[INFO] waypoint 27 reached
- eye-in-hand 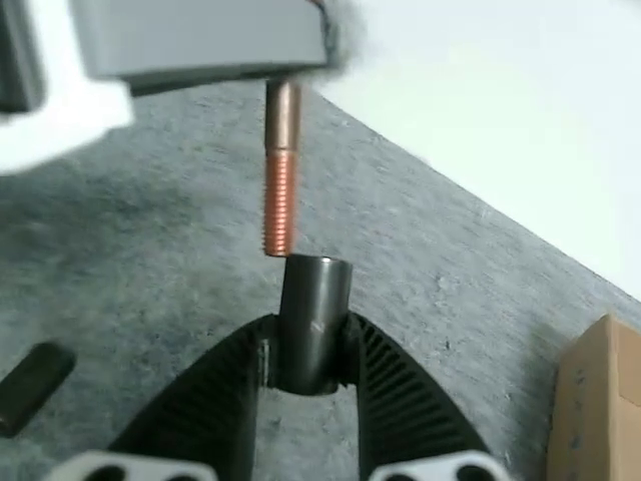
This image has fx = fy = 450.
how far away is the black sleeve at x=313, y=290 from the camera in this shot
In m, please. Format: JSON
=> {"value_m": 0.122}
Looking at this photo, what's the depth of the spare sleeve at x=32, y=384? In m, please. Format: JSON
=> {"value_m": 0.180}
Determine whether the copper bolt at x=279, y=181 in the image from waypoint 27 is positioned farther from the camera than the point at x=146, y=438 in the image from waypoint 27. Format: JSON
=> {"value": true}
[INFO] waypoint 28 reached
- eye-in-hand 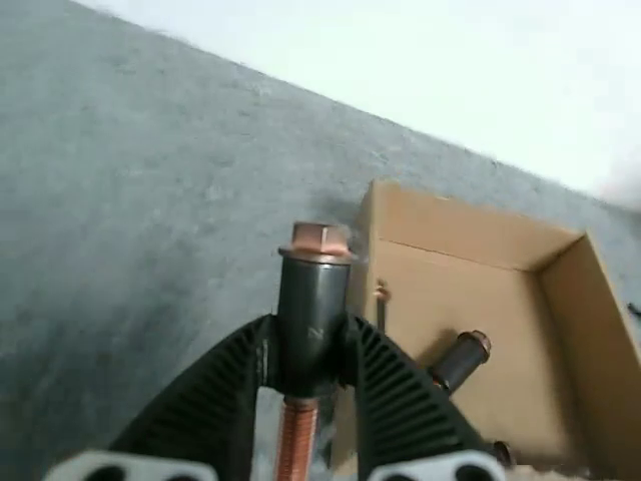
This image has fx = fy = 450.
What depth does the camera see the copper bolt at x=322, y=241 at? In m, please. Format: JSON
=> {"value_m": 0.120}
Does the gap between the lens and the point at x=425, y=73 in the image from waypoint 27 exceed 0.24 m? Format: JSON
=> {"value": true}
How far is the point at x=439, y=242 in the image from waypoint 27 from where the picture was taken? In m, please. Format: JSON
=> {"value_m": 0.377}
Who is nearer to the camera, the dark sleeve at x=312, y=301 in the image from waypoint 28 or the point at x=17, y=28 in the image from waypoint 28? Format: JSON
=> {"value": "dark sleeve at x=312, y=301 in the image from waypoint 28"}
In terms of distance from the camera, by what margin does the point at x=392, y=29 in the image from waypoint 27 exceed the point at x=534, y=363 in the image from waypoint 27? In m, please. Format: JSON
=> {"value_m": 0.147}
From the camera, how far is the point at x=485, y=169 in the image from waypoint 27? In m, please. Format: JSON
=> {"value_m": 0.453}
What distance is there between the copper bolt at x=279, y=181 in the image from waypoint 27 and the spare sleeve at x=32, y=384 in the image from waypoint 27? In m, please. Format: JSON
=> {"value_m": 0.139}
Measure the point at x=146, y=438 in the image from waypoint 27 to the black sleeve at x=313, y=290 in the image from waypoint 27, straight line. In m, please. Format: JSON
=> {"value_m": 0.056}
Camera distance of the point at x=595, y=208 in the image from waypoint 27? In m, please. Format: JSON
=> {"value_m": 0.411}
